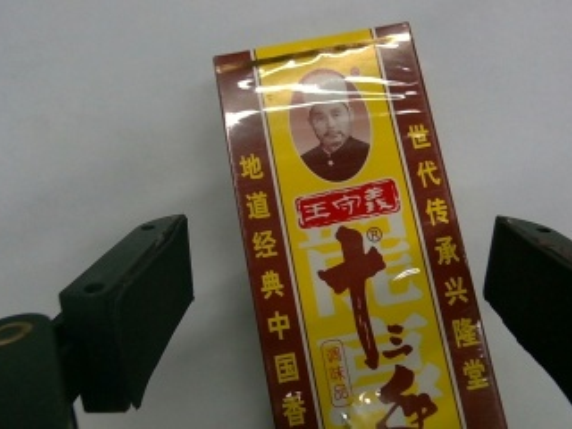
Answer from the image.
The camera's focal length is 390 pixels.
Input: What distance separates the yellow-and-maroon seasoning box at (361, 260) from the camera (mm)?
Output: Approximately 104 millimetres.
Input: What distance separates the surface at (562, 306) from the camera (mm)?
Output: Approximately 70 millimetres.
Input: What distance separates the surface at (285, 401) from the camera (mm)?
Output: Approximately 101 millimetres.
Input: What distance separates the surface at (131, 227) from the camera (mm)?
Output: Approximately 136 millimetres.
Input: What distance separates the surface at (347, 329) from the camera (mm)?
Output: Approximately 102 millimetres.
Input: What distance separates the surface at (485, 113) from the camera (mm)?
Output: Approximately 135 millimetres.
